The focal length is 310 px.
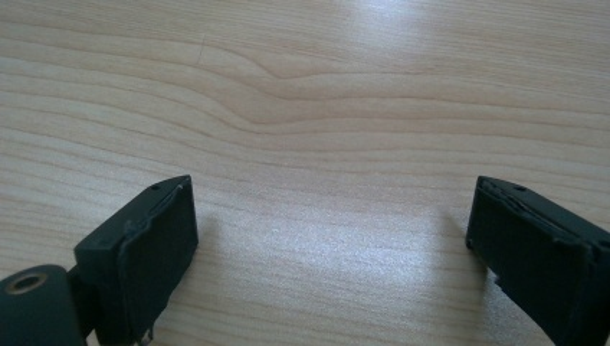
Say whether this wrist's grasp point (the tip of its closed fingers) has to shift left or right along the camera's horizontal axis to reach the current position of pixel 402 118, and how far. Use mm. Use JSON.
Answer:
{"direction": "right", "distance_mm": 30}

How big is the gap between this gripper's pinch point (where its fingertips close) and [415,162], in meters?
0.03

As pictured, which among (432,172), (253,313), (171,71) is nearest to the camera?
(253,313)

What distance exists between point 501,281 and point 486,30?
12.2 cm

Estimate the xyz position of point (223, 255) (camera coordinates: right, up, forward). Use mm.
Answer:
(-26, -26, 99)

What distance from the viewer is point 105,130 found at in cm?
12.0

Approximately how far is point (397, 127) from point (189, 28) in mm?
106

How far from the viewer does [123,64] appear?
136mm

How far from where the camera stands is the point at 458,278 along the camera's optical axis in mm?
97

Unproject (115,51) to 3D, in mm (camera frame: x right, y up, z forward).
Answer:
(-85, 55, 140)

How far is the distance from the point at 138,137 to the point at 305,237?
0.244 ft

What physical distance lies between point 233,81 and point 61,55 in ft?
0.27

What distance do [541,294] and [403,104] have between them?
0.08m

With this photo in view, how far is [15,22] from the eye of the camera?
0.15 meters

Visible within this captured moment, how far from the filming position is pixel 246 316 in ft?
0.30

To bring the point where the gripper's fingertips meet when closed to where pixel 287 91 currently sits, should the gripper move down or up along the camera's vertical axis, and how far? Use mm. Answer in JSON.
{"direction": "up", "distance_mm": 40}

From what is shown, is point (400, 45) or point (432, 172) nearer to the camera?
point (432, 172)

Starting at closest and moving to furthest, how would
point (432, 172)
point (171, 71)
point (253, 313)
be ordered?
point (253, 313) → point (432, 172) → point (171, 71)

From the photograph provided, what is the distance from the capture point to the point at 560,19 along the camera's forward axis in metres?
0.15

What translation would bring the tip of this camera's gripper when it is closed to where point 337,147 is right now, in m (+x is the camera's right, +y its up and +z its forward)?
(0.003, 0.016, 0.005)

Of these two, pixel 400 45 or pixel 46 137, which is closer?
pixel 46 137

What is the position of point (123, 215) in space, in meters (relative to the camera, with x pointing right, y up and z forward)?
(-0.039, -0.009, 0.067)

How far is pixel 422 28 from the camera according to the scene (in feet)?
0.48

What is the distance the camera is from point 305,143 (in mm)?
118

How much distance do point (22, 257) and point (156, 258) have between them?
6.6 cm

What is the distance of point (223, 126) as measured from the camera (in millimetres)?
121
